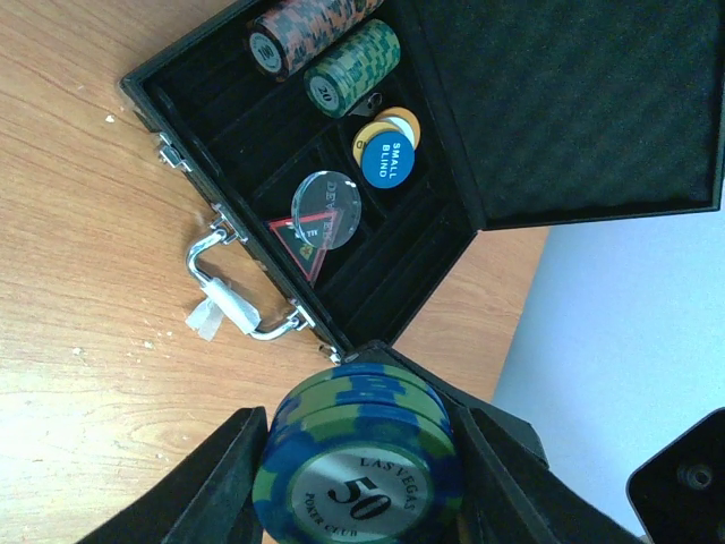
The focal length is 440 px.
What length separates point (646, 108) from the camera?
336mm

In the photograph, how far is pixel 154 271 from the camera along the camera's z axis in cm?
29.1

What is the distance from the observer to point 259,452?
8.6cm

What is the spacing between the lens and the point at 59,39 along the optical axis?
232 millimetres

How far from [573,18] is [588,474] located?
22.53 inches

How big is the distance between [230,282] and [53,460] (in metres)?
0.156

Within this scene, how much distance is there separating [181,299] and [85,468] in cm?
12.5

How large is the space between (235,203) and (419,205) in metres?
0.200

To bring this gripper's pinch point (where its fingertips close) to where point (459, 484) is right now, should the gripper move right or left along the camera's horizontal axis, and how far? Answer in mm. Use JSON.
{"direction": "right", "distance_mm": 18}

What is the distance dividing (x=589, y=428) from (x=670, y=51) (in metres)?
0.503

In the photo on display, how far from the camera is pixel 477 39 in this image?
0.341 metres

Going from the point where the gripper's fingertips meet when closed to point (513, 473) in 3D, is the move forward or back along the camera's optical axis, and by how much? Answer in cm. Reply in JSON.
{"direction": "back", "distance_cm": 2.7}

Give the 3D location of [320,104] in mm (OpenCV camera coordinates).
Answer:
(-29, -126, 330)

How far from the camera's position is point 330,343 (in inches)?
14.63

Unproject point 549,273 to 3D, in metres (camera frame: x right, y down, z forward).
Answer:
(0.310, -0.001, 0.715)

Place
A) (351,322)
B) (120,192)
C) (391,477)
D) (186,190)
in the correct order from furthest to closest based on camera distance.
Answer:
1. (351,322)
2. (186,190)
3. (120,192)
4. (391,477)

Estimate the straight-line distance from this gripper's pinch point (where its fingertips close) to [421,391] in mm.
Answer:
16

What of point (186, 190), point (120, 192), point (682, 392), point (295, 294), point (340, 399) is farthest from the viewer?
point (682, 392)

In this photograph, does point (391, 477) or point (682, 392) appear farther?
point (682, 392)

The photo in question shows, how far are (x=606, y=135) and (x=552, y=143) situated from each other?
4.2 cm

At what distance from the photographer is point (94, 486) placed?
0.294m

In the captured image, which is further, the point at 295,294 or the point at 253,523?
the point at 295,294

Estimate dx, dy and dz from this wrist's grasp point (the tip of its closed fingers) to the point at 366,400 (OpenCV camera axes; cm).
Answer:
(0.1, -1.1, -1.2)

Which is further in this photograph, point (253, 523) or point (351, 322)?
point (351, 322)

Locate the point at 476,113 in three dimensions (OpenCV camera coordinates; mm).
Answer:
(104, -141, 388)

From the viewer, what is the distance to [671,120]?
1.100ft

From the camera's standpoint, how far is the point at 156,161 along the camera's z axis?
277mm
